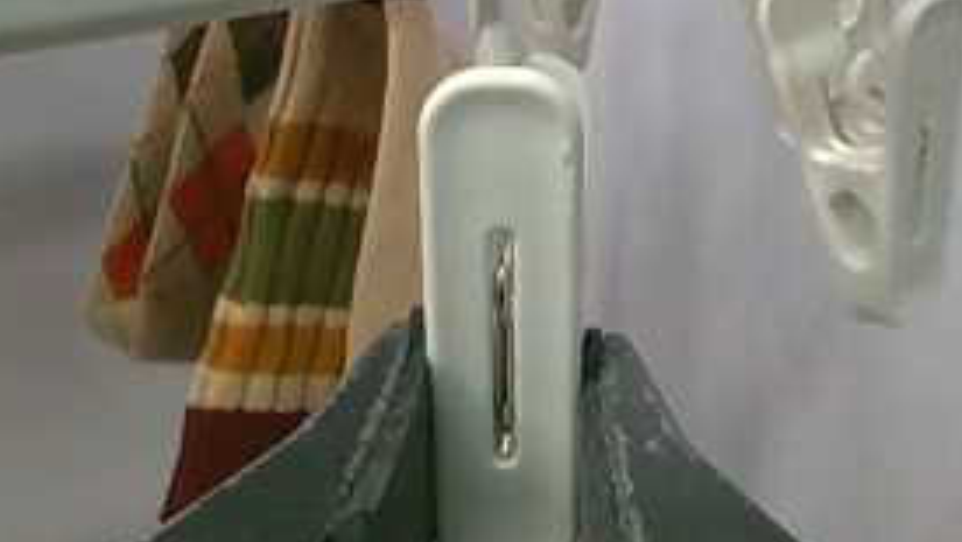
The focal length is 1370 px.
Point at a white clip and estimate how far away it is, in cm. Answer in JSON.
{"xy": [869, 82], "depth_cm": 19.1}
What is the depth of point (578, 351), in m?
0.13
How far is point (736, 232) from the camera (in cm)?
58.5
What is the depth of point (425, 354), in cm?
13.2
